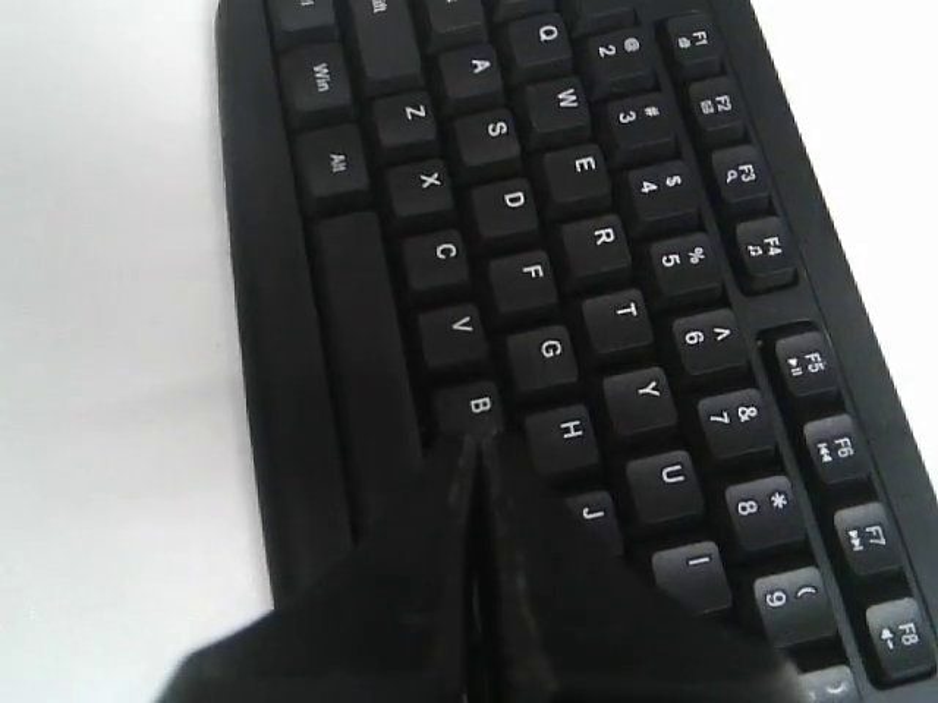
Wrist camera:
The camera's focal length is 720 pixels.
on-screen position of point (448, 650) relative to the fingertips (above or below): below
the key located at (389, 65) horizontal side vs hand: left
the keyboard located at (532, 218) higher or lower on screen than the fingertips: higher
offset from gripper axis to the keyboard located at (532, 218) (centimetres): right 1.5, up 3.6
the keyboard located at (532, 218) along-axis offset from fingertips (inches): 2.7
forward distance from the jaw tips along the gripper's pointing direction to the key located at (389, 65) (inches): 3.7
